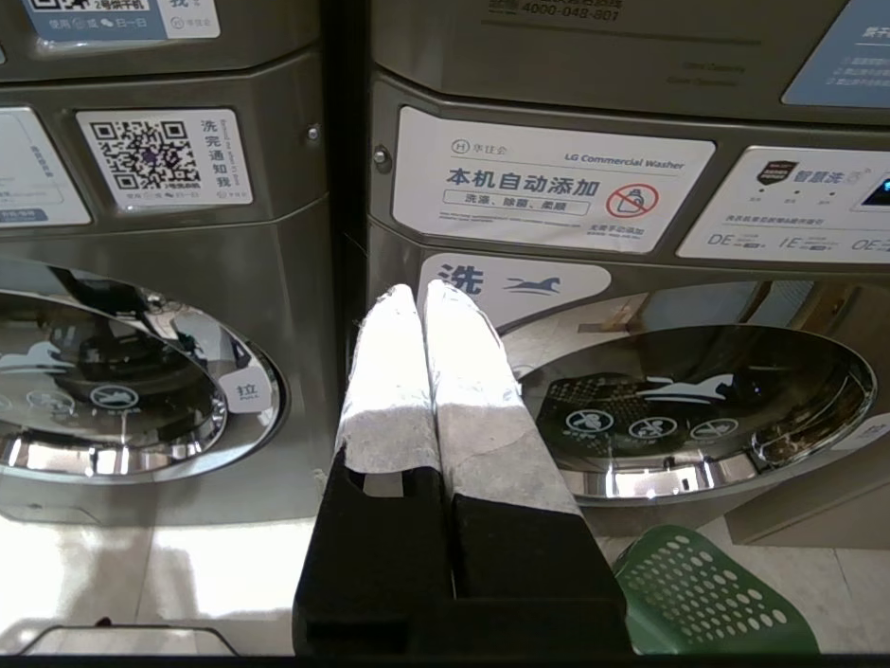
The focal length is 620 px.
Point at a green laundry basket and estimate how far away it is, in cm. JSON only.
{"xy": [705, 609], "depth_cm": 97.5}
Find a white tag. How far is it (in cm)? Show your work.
Pixel: (500, 183)
Edges: (396, 167), (682, 200)
Span in the image = sqrt((682 - 396)^2 + (200 - 167)^2) = 288 px
Actual span: about 18.9 cm
Distance from the camera = focal length * actual span / span in the image = 620 * 18.9 / 288 = 40.7 cm
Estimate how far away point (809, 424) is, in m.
0.705
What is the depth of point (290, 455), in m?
0.890
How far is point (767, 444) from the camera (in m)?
0.747
